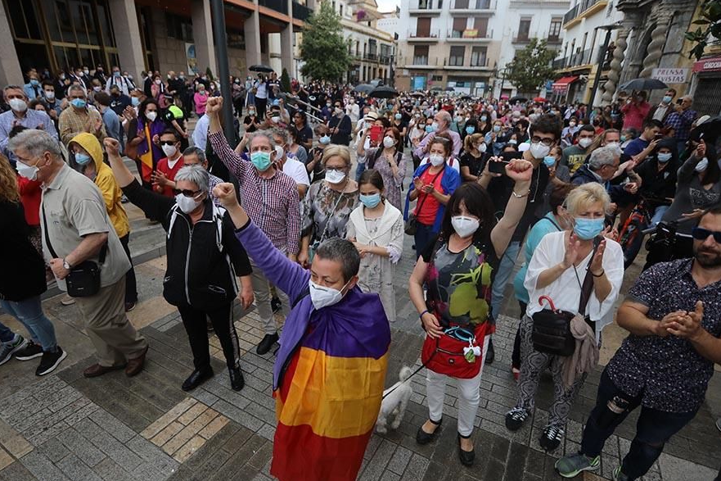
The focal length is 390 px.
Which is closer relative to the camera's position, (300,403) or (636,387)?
(300,403)

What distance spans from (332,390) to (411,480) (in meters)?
1.31

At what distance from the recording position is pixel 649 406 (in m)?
2.38

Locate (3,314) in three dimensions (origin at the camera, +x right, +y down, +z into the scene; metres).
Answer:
(-4.20, 0.87, 4.39)

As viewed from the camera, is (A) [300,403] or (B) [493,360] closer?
(A) [300,403]

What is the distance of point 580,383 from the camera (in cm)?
297

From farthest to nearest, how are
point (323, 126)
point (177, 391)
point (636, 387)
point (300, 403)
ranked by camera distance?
1. point (323, 126)
2. point (177, 391)
3. point (636, 387)
4. point (300, 403)

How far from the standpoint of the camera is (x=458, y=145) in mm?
6947

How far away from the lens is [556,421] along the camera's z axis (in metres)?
3.04

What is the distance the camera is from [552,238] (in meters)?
2.80

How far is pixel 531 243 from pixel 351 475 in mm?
2214

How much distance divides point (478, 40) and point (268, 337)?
6195 centimetres

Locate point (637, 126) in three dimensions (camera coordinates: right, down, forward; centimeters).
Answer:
(782, -319, 1172)

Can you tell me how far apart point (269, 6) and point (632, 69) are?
20773 mm

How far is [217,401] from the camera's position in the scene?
133 inches

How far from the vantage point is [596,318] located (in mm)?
2726

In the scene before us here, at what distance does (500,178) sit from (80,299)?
432 centimetres

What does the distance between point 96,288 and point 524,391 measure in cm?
362

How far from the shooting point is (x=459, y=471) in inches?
112

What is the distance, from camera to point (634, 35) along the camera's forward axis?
65.4ft

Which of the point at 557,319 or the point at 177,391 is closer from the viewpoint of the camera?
the point at 557,319

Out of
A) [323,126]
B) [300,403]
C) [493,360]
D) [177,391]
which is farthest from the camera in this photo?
[323,126]

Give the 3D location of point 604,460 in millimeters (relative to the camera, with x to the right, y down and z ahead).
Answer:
(1846, 1678, 3020)
